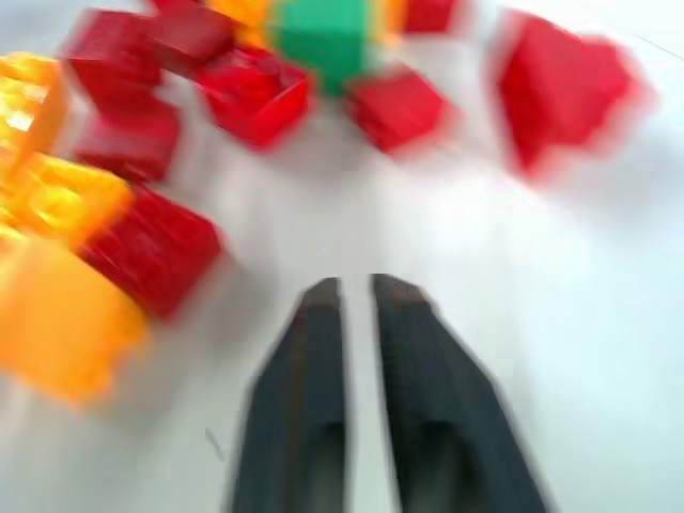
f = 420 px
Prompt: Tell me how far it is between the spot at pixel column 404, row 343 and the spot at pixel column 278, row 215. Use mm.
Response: It's about 107 millimeters.

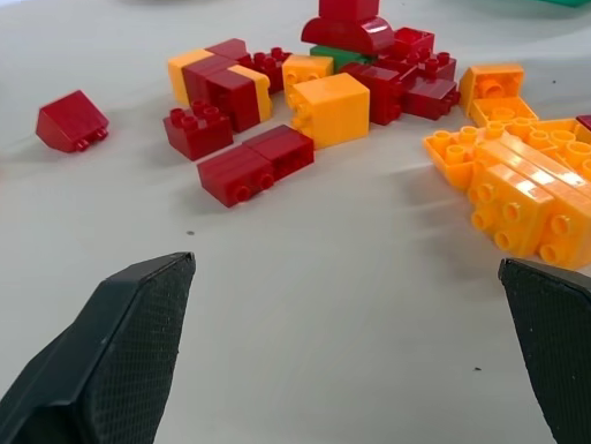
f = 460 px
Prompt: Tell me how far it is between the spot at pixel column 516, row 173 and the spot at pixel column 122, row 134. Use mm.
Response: It's about 250 millimeters.

